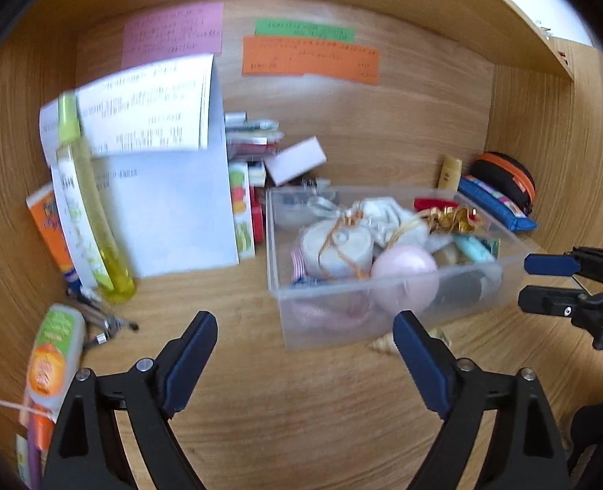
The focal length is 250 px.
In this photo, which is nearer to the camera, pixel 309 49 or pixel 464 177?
pixel 309 49

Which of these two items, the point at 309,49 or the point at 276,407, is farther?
the point at 309,49

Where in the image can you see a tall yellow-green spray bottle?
(85, 212)

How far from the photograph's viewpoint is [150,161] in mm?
192

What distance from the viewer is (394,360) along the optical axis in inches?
6.80

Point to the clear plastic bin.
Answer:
(345,309)

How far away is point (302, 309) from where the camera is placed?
0.495ft

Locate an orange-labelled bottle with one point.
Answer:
(53, 361)

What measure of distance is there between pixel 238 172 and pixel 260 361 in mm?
178

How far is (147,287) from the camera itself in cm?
23.4

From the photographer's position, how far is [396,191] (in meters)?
0.28

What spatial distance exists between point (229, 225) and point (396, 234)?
0.549 ft

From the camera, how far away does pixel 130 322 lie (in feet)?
0.60

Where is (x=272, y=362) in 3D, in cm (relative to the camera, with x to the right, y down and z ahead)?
(-2.2, 9.1, 17.4)

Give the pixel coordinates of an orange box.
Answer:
(49, 228)

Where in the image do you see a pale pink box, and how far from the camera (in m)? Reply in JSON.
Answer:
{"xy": [295, 159], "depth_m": 0.287}

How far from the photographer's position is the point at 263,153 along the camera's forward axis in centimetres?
24.2

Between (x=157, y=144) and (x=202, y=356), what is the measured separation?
0.15 meters

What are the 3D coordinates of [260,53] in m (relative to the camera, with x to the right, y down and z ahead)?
(-0.057, -0.260, 0.257)

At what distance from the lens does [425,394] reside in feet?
0.22

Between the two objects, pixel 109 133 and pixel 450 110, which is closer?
pixel 109 133

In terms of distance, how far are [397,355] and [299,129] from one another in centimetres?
31.4
